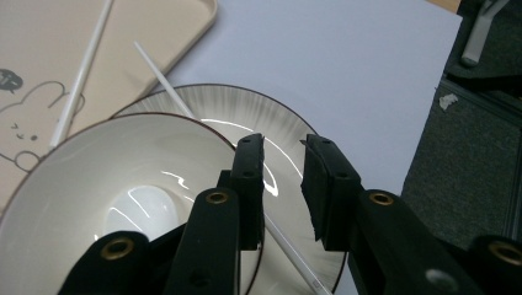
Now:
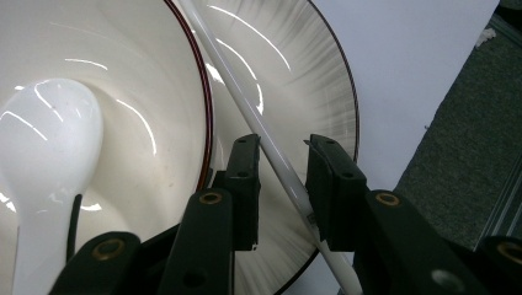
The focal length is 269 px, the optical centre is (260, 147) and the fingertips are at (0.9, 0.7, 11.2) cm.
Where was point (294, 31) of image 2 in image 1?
[295, 138]
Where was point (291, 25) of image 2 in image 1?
[292, 135]
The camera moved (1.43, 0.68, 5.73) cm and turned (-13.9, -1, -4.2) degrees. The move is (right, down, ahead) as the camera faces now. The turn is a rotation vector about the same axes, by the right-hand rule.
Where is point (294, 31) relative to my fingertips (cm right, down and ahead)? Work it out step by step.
In image 1: (295, 138)
Lens distortion: small
Without the rotation = (295, 138) rotated by (13.9, 1, 4.2) degrees = (304, 74)
Shift in y = 74 - 31 = 43 px
Pixels from centre = 74 - 147 = -73 px
Depth = (focal length * move down - pixels from centre * move ahead) / shift = (269 * 0.68 - (-73) * 5.73) / 43 = (182.92 - (-418.29)) / 43 = 601.21 / 43 = 14.0 cm
Right of the camera = (x - centre x) * depth / focal length = (294 - 260) * 14.0 / 269 = 1.8 cm
Down from the camera = (y - centre y) * depth / focal length = (31 - 147) * 14.0 / 269 = -6.0 cm
Offset = (right, down, depth) - fingertips = (1.8, -6.0, 14.0) - (0.9, 0.7, 11.2) = (0.9, -6.7, 2.8) cm
Would closing now pinch that exact spot? no
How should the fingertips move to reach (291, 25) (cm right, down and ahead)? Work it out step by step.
In image 1: (292, 135)
Lens distortion: small
Without the rotation = (292, 135) rotated by (13.9, 1, 4.2) degrees = (301, 70)
Shift in y = 70 - 25 = 45 px
Pixels from centre = 70 - 147 = -77 px
Depth = (focal length * move down - pixels from centre * move ahead) / shift = (269 * 0.68 - (-77) * 5.73) / 45 = (182.92 - (-441.21)) / 45 = 624.13 / 45 = 13.9 cm
Right of the camera = (x - centre x) * depth / focal length = (291 - 260) * 13.9 / 269 = 1.6 cm
Down from the camera = (y - centre y) * depth / focal length = (25 - 147) * 13.9 / 269 = -6.3 cm
Offset = (right, down, depth) - fingertips = (1.6, -6.3, 13.9) - (0.9, 0.7, 11.2) = (0.7, -7.0, 2.7) cm
Would closing now pinch that exact spot? no
